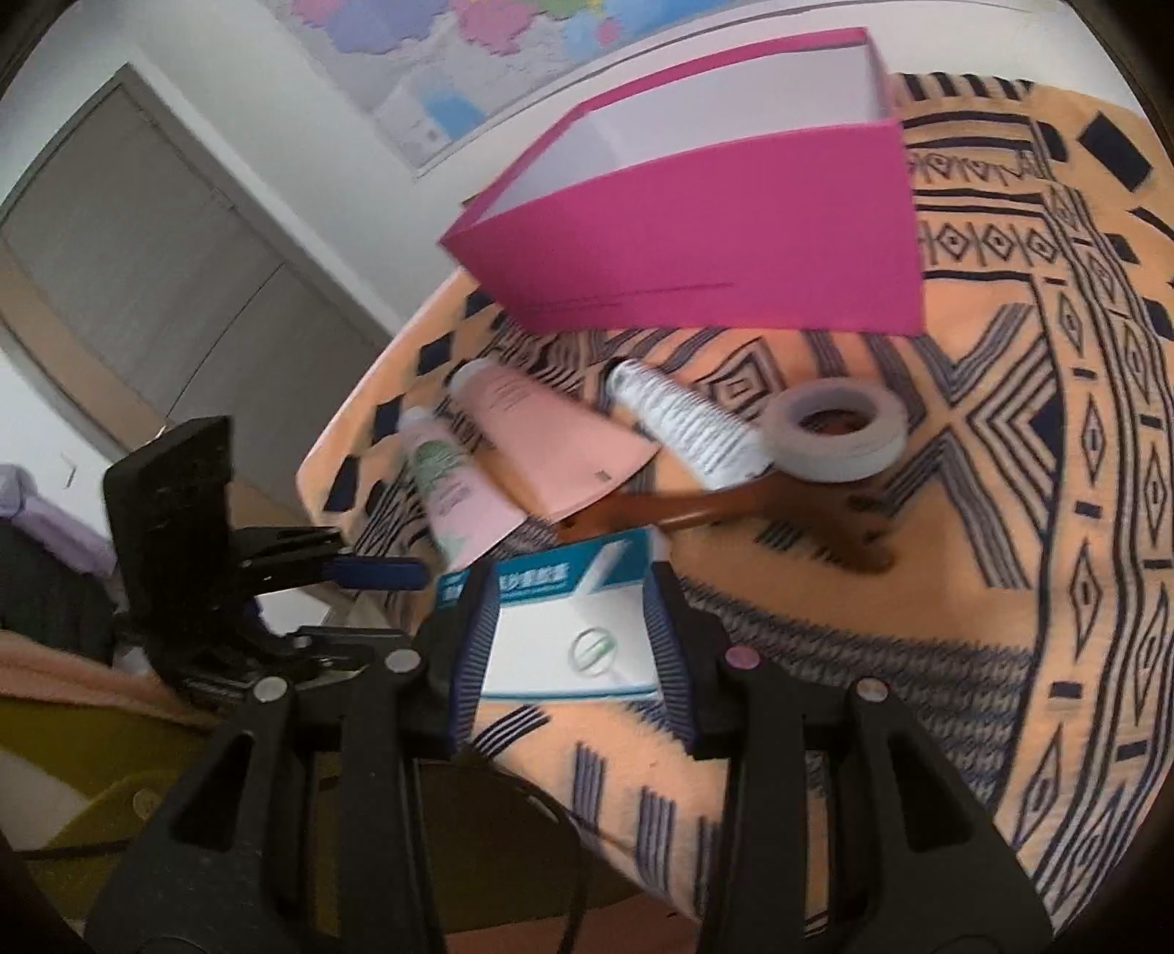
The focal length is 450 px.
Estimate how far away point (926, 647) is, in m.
0.099
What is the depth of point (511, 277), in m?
0.284
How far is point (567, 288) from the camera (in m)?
0.268
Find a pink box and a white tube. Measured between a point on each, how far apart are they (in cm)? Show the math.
Pink box: at (735, 187), depth ~ 14.9 cm
White tube: at (723, 452), depth ~ 18.0 cm
Offset in the image plane ~ 10.7 cm
Depth offset = 18.0 - 14.9 = 3.1 cm
Straight-line distance = sqrt(offset in the image plane**2 + depth offset**2) = sqrt(10.7**2 + 3.1**2) = 11.1 cm
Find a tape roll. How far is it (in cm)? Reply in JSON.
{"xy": [821, 459], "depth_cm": 13.3}
